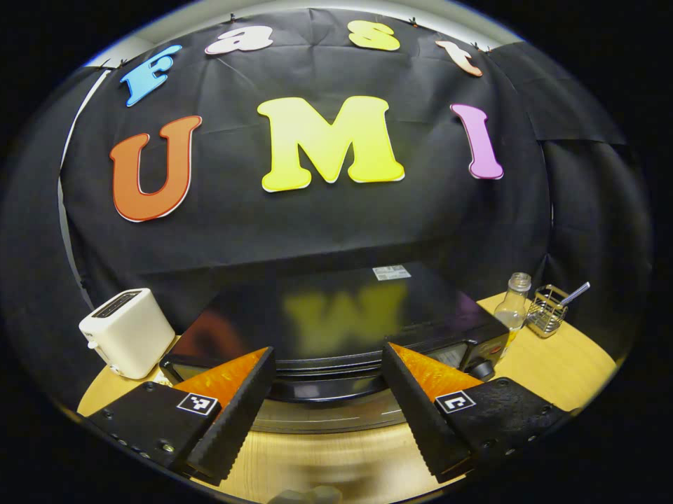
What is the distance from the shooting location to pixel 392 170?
459 mm

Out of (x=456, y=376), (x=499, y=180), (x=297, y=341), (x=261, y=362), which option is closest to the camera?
(x=456, y=376)

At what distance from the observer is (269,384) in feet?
0.37

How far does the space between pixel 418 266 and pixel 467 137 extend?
0.48 m

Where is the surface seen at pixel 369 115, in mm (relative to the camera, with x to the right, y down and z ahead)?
(80, -365, 430)

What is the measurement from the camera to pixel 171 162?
375mm

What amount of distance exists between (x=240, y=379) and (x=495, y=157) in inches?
29.73

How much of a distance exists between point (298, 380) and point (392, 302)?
12.2 centimetres

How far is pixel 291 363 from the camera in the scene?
13.8 centimetres

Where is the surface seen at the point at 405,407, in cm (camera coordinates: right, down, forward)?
(3.6, 8.9, 8.3)

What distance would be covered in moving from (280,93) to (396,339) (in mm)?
584

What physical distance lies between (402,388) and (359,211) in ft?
1.35

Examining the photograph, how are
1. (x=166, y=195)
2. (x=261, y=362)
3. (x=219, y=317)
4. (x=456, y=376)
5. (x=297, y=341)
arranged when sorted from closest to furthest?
(x=456, y=376) < (x=261, y=362) < (x=297, y=341) < (x=219, y=317) < (x=166, y=195)

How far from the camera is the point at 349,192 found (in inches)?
17.93

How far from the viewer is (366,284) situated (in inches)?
10.04

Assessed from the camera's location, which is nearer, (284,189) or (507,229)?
(284,189)

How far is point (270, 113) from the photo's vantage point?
0.40 m

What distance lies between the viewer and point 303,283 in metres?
0.27

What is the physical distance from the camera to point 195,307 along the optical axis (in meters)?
0.44

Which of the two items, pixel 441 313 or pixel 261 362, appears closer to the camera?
pixel 261 362

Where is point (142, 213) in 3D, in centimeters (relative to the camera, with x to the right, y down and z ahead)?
(-46.0, -10.8, 37.7)

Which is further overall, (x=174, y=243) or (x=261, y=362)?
(x=174, y=243)

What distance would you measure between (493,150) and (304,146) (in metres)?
0.54
